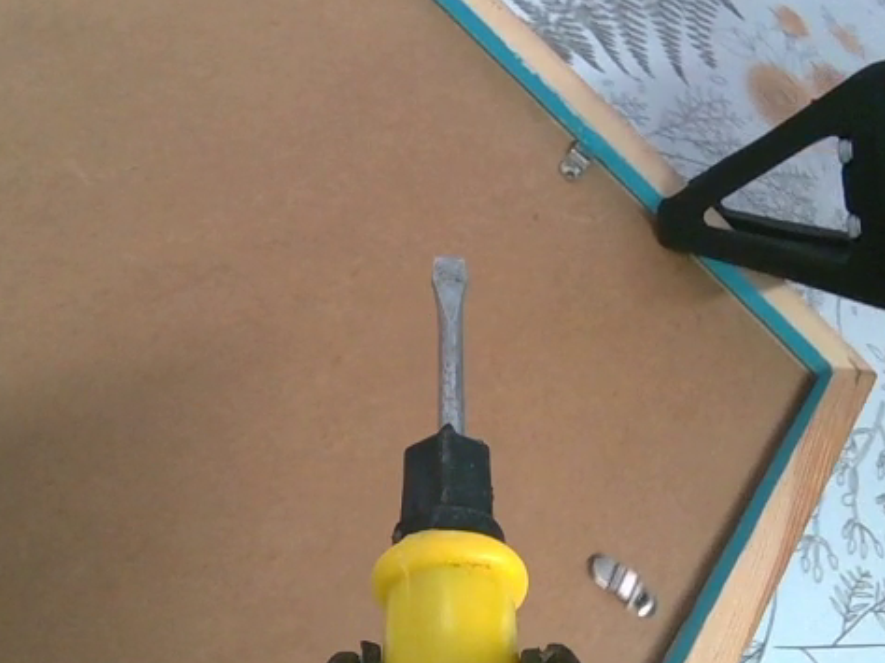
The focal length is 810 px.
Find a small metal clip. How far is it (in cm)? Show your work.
Pixel: (615, 576)
Opposite edges: (589, 557), (654, 607)
Size in pixels = sqrt((654 - 589)^2 + (607 - 557)^2) = 82 px
Physical size ≈ 2.4 cm
Depth = focal length * physical size / size in pixels = 810 * 2.4 / 82 = 23.7 cm
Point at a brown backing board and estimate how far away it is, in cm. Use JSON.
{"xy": [60, 197], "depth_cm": 20.5}
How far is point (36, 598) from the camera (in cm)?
17.4
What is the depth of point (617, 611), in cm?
22.5
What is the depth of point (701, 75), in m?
0.34
